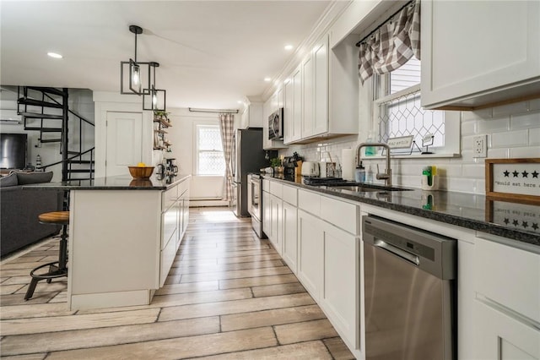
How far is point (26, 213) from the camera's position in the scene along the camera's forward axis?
10.7ft

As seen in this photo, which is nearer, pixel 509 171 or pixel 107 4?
pixel 509 171

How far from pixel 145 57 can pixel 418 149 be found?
356 cm

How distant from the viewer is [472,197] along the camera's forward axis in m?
1.31

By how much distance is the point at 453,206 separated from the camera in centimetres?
104

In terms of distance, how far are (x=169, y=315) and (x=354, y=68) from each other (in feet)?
8.51

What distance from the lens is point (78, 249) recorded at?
2.04m

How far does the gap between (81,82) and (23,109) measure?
7.62ft

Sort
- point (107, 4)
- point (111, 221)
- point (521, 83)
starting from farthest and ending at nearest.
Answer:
point (107, 4) > point (111, 221) > point (521, 83)

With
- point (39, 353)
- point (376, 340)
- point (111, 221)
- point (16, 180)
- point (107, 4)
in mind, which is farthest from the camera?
point (16, 180)

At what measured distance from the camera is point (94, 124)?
5.71m

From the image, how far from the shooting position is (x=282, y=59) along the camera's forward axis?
12.3 feet

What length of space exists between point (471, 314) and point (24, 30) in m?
4.46

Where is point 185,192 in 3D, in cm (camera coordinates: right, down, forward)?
(-123, 18, 404)

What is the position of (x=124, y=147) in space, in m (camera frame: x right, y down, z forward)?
(-3.03, -0.68, 5.78)

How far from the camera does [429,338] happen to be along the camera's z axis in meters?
0.93

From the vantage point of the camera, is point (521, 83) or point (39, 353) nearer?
point (521, 83)

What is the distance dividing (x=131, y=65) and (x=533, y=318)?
3.21 m

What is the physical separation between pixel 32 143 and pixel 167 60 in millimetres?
4521

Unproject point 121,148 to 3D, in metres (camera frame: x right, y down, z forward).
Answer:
(-3.08, -0.66, 5.77)

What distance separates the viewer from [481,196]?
4.37 feet

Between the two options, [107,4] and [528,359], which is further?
[107,4]

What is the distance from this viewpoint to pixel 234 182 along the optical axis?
21.2 ft
